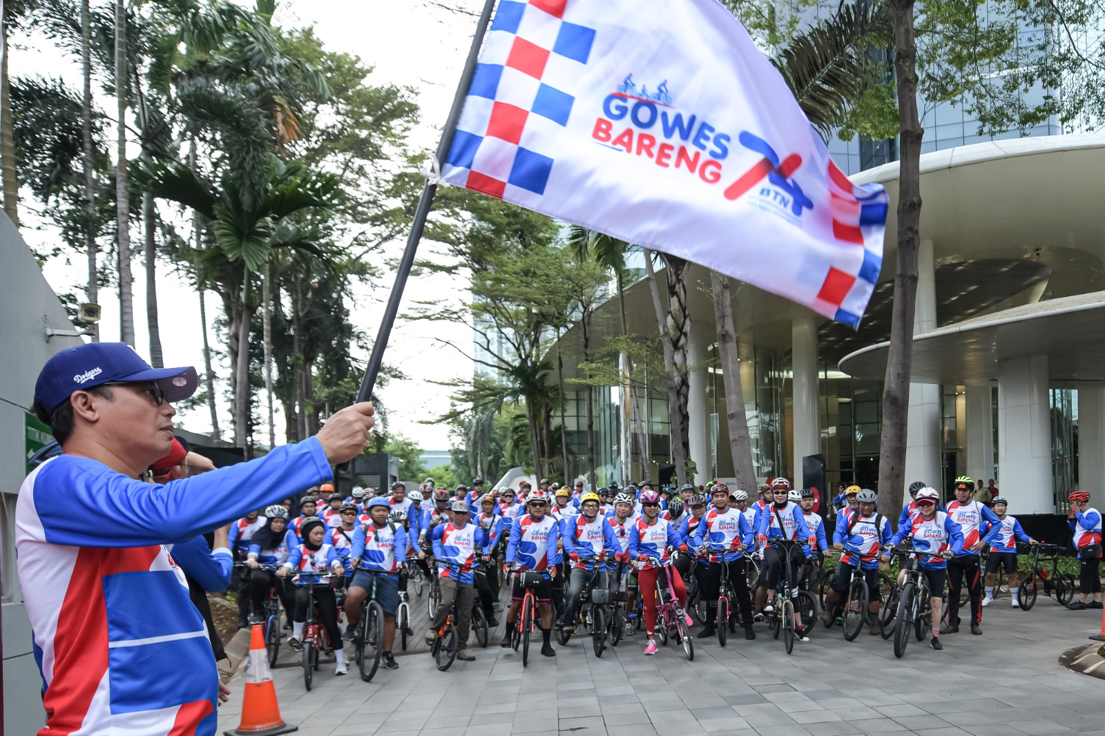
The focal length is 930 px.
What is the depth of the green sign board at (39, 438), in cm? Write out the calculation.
Endpoints: (27, 410), (28, 472)
Actual size: about 36.2 cm
Apparent size = sqrt((28 - 27)^2 + (472 - 410)^2) = 62 px
Depth = focal length * actual size / apparent size = 930 * 36.2 / 62 = 543.0 cm
